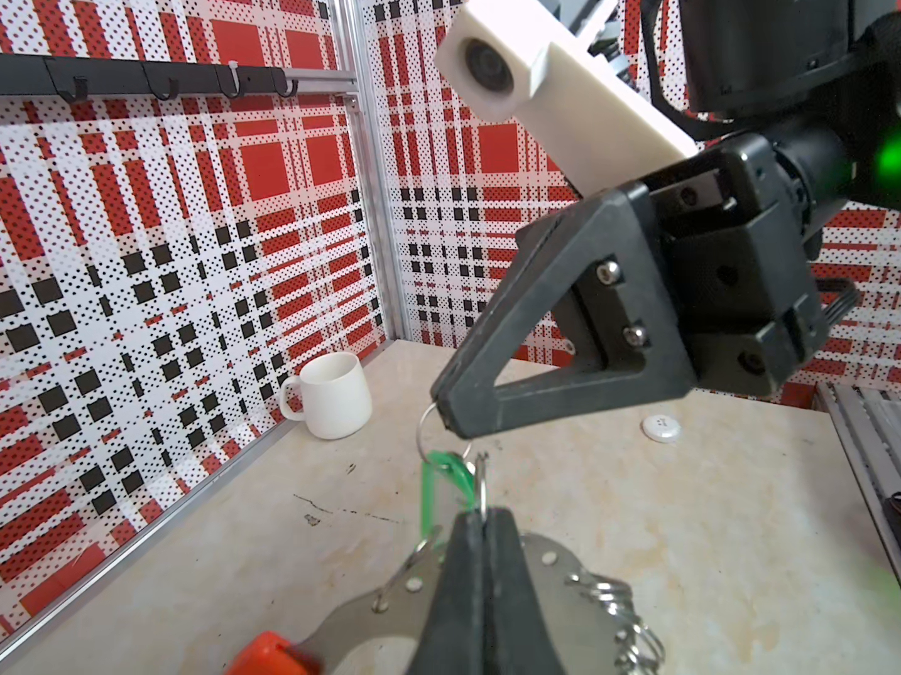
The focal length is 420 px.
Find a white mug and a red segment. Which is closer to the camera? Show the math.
White mug: pixel (333, 388), depth: about 57.5 cm
Red segment: pixel (16, 218), depth: about 39.2 cm
Depths: 39.2 < 57.5
Answer: red segment
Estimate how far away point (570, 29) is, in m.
0.134
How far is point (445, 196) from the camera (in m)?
0.773
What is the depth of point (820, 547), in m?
0.409
